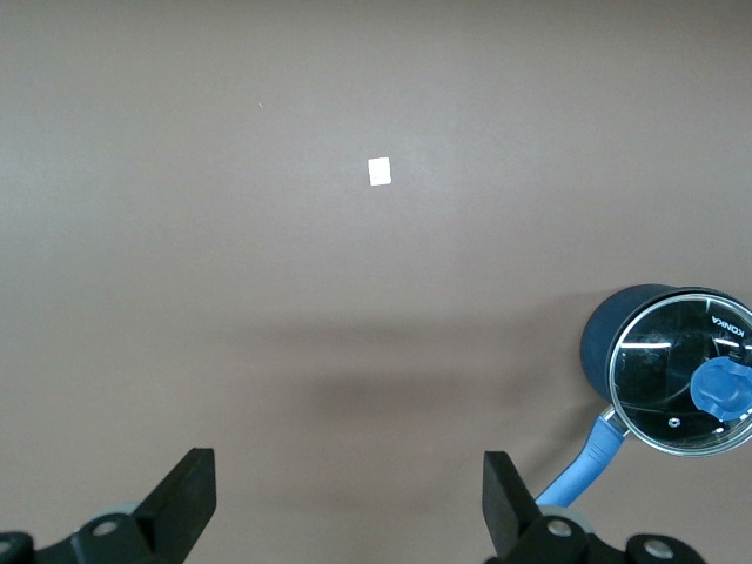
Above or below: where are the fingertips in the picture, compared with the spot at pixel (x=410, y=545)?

above

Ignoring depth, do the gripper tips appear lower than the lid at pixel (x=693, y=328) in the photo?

yes

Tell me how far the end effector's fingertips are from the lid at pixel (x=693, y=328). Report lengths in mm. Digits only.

441

